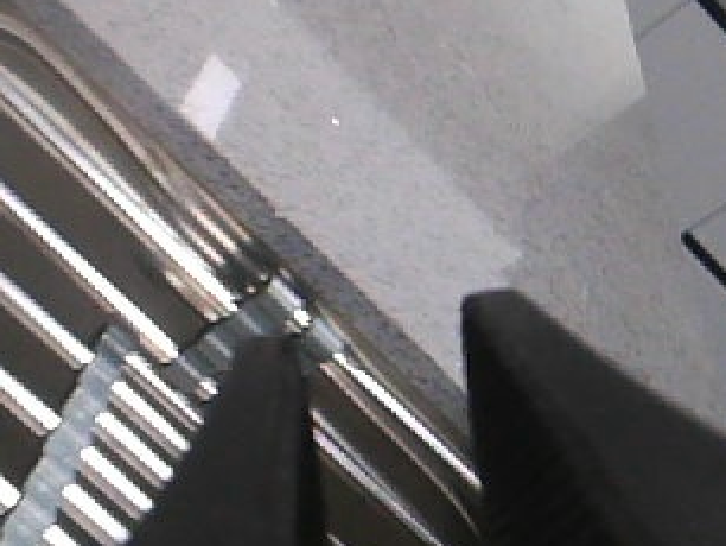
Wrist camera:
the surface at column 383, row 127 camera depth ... 570mm
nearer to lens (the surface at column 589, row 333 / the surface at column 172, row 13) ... the surface at column 172, row 13
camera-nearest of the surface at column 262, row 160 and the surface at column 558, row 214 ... the surface at column 262, row 160
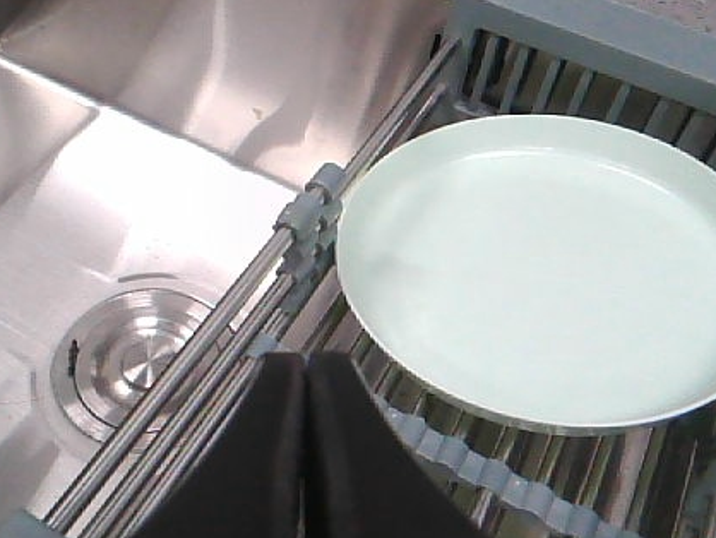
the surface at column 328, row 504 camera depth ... 83mm
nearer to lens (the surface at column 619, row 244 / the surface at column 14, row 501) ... the surface at column 619, row 244
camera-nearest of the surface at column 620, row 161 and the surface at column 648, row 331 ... the surface at column 648, row 331
